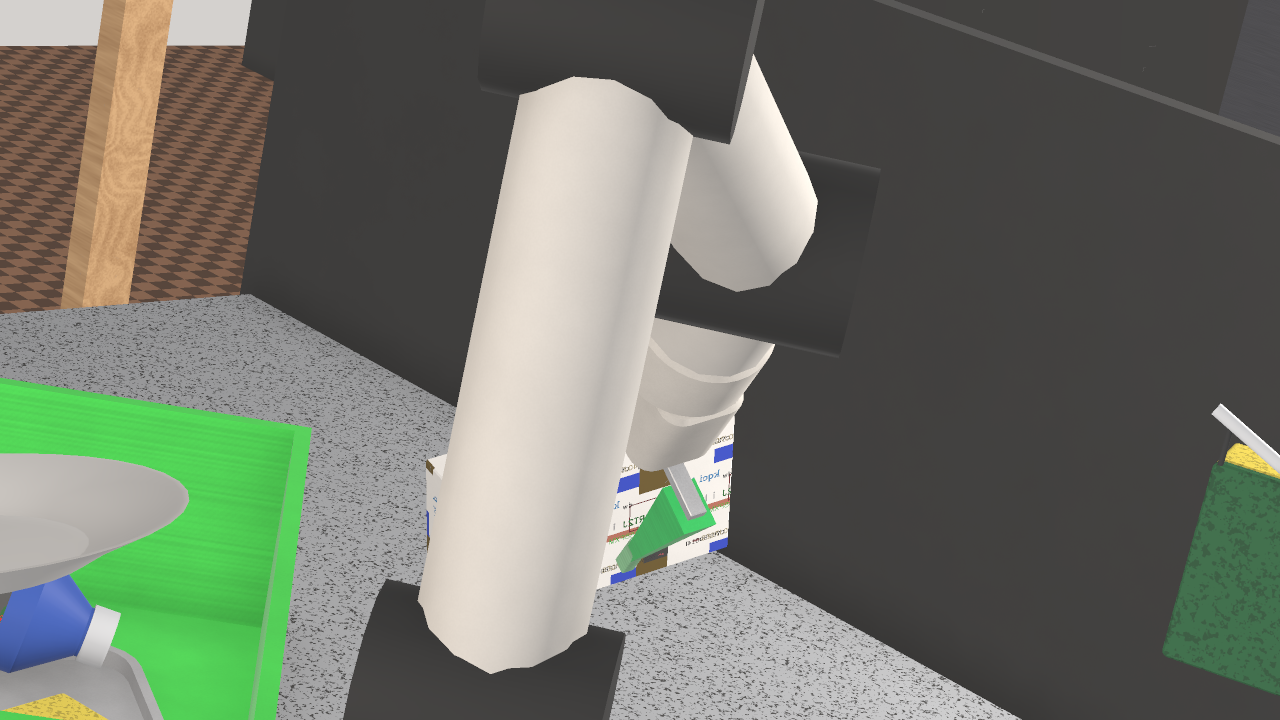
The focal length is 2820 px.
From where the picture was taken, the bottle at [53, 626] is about 140 cm away.
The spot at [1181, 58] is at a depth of 477 cm.
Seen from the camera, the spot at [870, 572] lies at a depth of 172 cm.
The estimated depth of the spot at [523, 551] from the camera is 105 cm.
